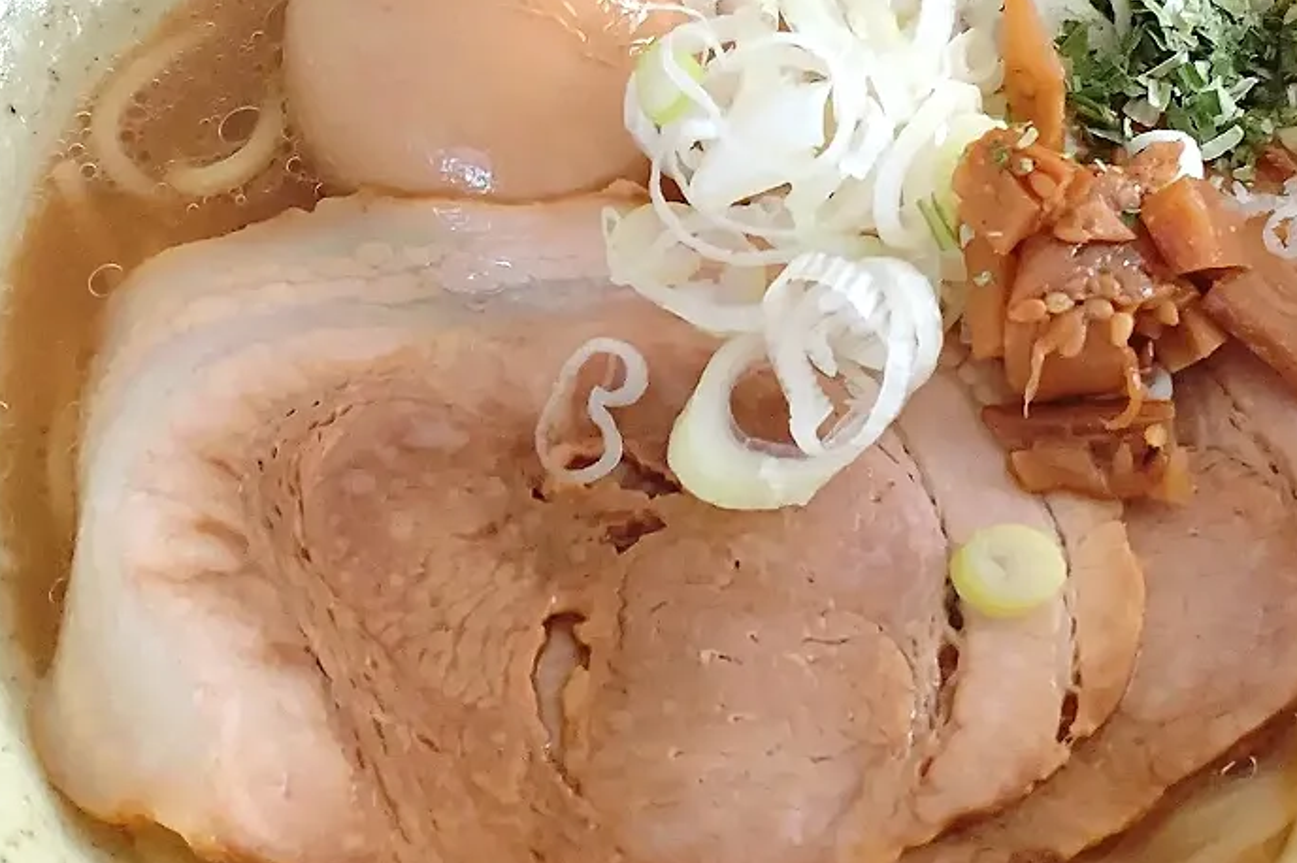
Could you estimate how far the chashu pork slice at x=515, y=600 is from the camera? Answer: 32.6 cm
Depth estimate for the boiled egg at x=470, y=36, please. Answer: 34.8 cm
